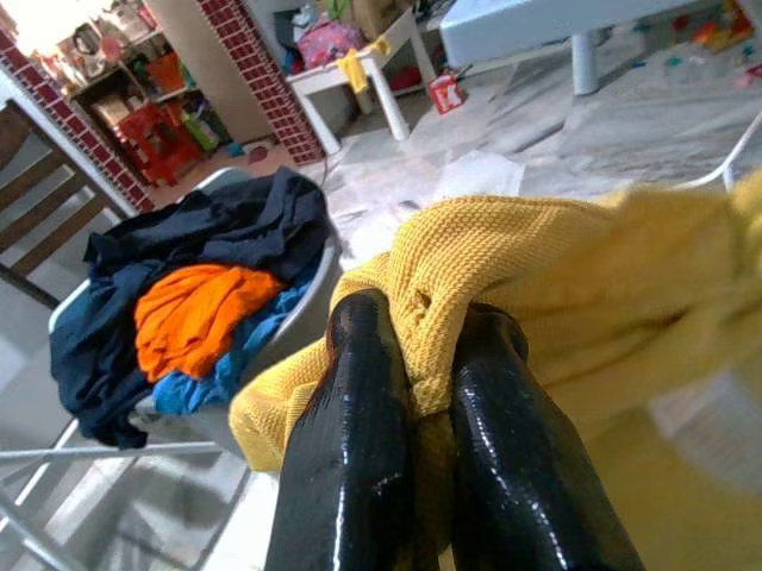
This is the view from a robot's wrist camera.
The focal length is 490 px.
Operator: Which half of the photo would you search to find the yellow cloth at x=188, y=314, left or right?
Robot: left
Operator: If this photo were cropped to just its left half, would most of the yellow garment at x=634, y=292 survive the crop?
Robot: no
